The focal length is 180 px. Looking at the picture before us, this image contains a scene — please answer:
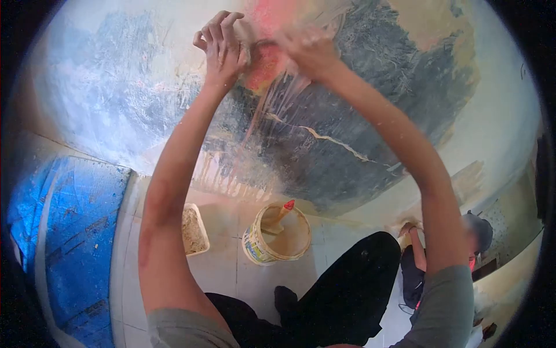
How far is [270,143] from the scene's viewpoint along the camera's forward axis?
461 mm

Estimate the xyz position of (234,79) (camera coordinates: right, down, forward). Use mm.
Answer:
(-73, -173, 272)

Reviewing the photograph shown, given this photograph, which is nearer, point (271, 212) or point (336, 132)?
point (336, 132)

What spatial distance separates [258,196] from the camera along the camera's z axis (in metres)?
0.69

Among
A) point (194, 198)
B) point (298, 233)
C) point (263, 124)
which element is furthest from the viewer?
point (194, 198)

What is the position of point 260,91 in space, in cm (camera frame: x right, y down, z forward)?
(-3.2, -18.0, 34.0)

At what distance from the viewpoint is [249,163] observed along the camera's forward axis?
1.718 feet

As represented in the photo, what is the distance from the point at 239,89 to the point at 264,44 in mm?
112

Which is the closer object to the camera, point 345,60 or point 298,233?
point 345,60

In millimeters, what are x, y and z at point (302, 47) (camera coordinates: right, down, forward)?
(39, -192, 208)

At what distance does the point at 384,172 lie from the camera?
554mm

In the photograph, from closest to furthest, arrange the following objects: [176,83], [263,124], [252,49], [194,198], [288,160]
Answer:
[252,49], [176,83], [263,124], [288,160], [194,198]

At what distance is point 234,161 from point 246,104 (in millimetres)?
196

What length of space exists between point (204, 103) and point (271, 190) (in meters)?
0.45

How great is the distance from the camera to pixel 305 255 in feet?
2.23

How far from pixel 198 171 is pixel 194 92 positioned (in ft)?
0.95

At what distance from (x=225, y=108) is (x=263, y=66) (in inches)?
5.04

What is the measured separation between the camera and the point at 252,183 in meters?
0.61

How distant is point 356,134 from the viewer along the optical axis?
0.43 m

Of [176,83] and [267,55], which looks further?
[176,83]

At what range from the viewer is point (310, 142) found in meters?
0.46

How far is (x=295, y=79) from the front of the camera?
1.037 ft

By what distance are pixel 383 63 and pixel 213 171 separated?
560 millimetres
